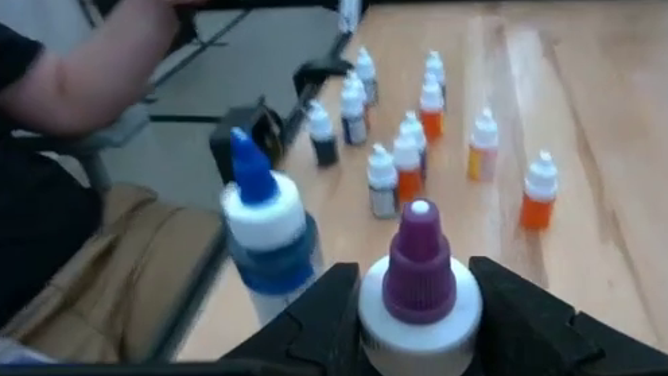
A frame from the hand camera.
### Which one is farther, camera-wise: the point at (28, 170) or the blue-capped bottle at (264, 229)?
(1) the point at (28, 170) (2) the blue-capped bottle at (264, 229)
(1)

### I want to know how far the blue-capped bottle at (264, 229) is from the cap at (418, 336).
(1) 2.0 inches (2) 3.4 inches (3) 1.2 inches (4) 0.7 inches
(2)

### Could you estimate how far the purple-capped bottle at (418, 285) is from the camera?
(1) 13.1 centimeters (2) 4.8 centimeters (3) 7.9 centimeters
(3)

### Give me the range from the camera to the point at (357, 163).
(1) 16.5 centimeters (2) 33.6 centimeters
(2)

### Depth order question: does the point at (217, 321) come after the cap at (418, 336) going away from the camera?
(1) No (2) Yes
(2)

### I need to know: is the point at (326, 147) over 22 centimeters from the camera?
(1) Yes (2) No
(1)

